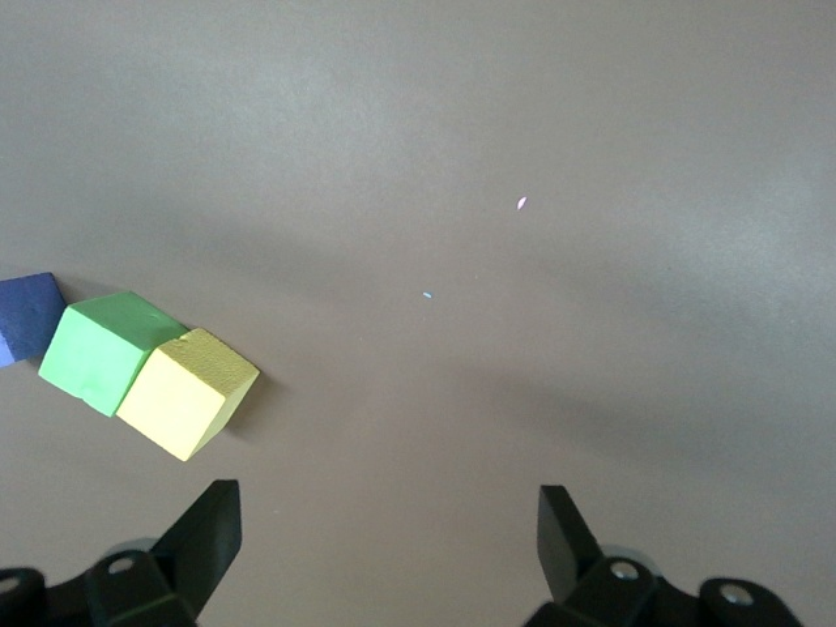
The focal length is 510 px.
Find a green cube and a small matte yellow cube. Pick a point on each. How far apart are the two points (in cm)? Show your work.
Green cube: at (106, 338), depth ~ 34.1 cm
Small matte yellow cube: at (192, 382), depth ~ 34.2 cm
Gap in the image plane ~ 6.6 cm
Depth gap = 34.2 - 34.1 = 0.1 cm
Distance = sqrt(gap in the image plane**2 + depth gap**2) = sqrt(6.6**2 + 0.1**2) = 6.6 cm
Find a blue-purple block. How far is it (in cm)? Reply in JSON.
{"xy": [33, 306], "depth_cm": 37.7}
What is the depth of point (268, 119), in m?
0.35
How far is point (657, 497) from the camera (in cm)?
38.4
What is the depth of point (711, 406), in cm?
36.3
